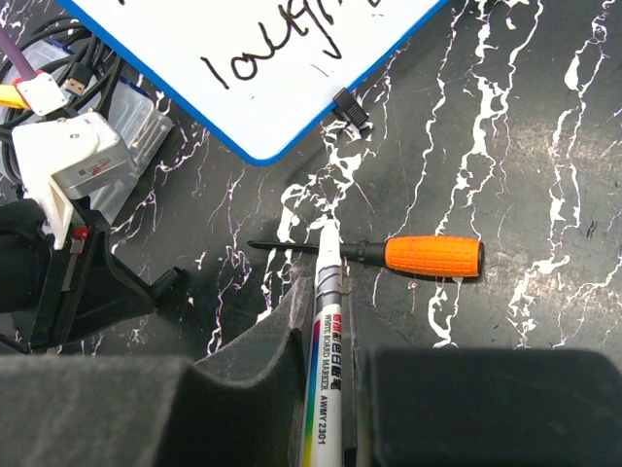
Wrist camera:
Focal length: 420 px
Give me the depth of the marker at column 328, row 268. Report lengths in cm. Approximately 15.7 centimetres.
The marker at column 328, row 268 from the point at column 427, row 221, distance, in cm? My estimate is 16.2 centimetres.
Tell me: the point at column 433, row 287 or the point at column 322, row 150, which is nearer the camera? Going with the point at column 433, row 287.
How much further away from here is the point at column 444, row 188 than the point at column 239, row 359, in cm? My estimate is 22.2 centimetres.
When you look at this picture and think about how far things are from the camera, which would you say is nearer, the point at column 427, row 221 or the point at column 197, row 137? The point at column 427, row 221, it seems.
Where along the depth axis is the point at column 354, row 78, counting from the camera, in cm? Estimated at 32.3 centimetres.
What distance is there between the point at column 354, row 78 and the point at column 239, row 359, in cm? Best guess: 28.8 centimetres.
